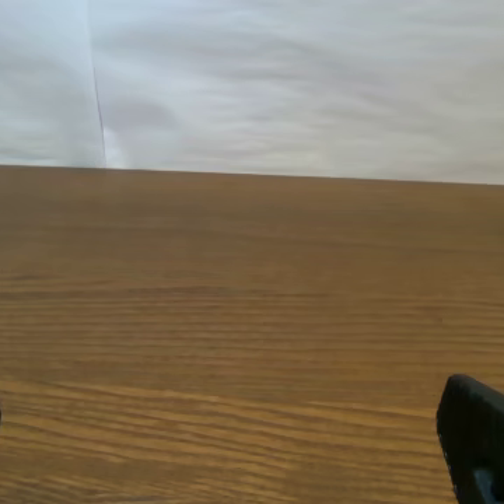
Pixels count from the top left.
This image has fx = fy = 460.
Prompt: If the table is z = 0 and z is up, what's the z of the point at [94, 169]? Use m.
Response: 0.000 m

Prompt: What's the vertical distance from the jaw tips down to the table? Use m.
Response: 0.171 m

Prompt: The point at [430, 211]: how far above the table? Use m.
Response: 0.000 m

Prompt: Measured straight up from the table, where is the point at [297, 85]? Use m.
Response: 0.120 m

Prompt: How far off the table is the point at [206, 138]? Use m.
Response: 0.048 m

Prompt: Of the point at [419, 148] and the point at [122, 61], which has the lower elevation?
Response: The point at [419, 148]

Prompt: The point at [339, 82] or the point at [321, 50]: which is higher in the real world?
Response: The point at [321, 50]

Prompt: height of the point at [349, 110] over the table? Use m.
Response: 0.092 m

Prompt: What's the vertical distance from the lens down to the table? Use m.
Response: 0.251 m

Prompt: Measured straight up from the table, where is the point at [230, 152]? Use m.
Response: 0.030 m

